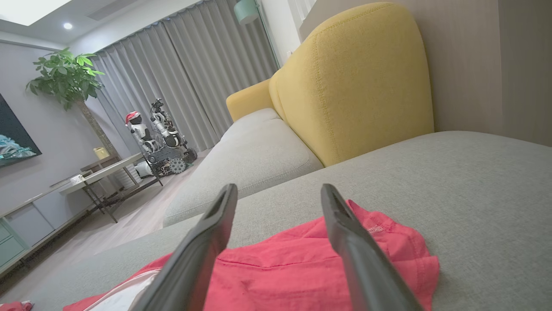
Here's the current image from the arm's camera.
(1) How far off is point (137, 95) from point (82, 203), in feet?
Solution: I get 6.6 ft.
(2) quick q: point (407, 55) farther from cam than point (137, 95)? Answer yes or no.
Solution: No
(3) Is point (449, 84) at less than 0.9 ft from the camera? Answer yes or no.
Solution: No
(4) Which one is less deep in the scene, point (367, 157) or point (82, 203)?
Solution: Point (367, 157) is closer.
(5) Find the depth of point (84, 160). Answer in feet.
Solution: That's 9.0 ft.
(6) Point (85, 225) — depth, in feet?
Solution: About 7.2 ft.
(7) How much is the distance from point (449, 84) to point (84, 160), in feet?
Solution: The distance is about 12.2 ft.
